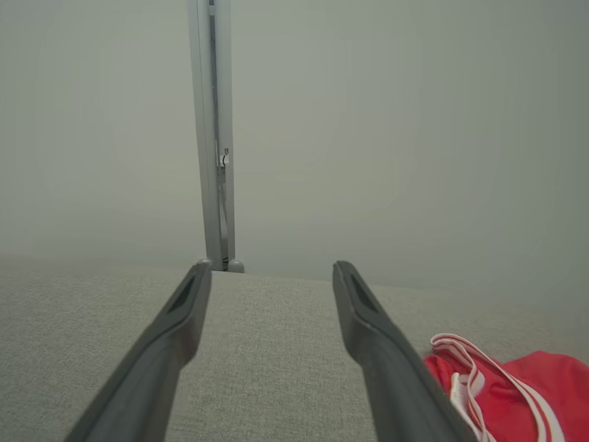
far object the spot at pixel (237,345) vs the spot at pixel (285,318) - The spot at pixel (285,318).
direct distance the spot at pixel (140,256)–the spot at pixel (237,345) - 22 inches.
measured depth of the spot at pixel (140,256) - 28 inches.
distance camera to the spot at pixel (419,67) - 22 inches.
